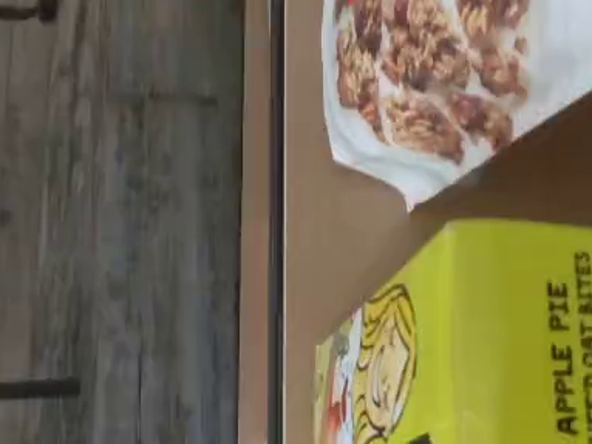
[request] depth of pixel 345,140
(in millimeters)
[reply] 327 mm.
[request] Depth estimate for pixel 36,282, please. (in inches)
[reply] 41.1 in.
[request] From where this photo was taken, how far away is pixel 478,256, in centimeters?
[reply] 17.6 cm.
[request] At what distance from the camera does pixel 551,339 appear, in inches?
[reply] 6.7 in.
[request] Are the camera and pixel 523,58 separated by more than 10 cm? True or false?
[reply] True.
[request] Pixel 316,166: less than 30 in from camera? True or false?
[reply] True.
